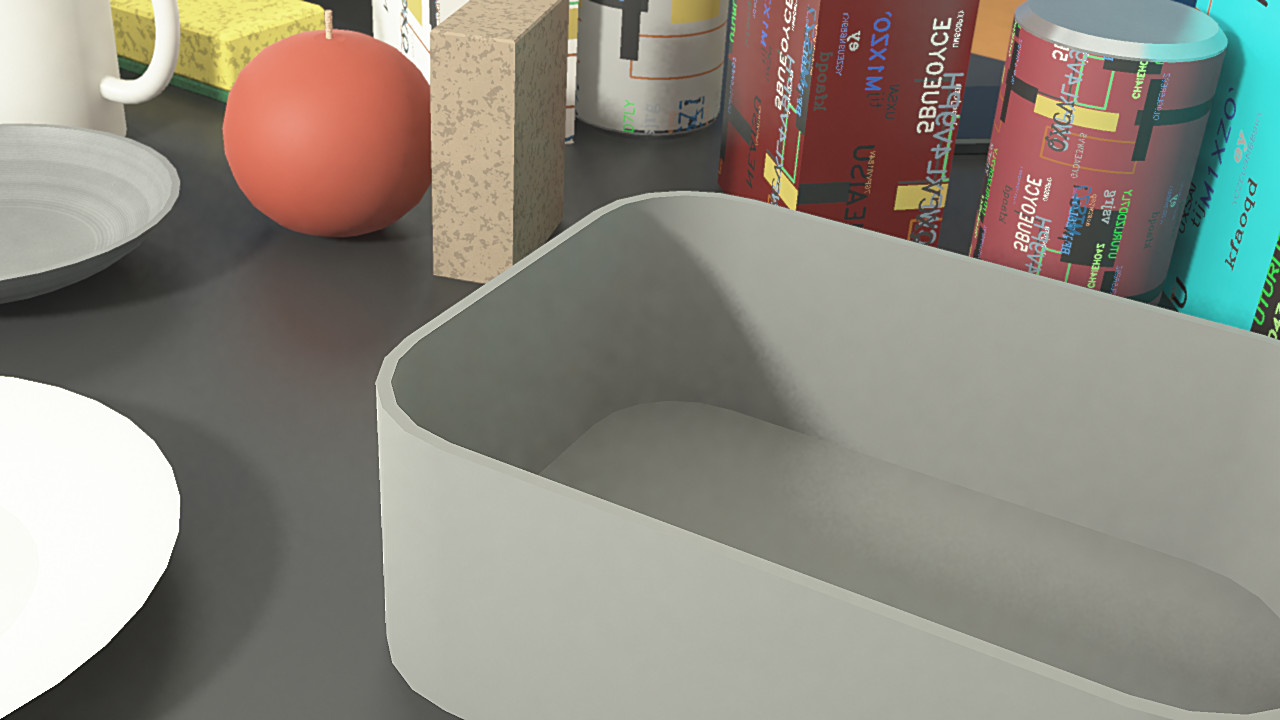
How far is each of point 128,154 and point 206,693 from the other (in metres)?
0.295

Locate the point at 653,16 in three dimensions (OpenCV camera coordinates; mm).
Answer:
(6, -154, 653)

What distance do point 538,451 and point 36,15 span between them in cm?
31.1

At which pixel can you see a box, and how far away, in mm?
(497, 133), 519 mm

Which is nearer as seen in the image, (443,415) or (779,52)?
(443,415)

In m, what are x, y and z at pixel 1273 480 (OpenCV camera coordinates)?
(0.171, 0.033, 0.395)

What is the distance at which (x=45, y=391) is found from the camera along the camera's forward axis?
1.429 ft

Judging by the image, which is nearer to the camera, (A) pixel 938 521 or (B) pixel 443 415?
(B) pixel 443 415

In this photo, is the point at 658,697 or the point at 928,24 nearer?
the point at 658,697

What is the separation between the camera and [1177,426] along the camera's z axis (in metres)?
0.405

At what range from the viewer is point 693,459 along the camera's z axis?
0.452 meters

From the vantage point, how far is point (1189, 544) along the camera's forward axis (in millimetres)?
418

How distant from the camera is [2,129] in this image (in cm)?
59.1

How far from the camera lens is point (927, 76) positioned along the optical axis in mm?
537

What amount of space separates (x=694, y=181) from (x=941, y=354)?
23.9 centimetres

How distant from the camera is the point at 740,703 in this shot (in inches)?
12.06

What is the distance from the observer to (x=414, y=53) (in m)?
0.676

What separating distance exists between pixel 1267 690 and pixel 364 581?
0.239 m
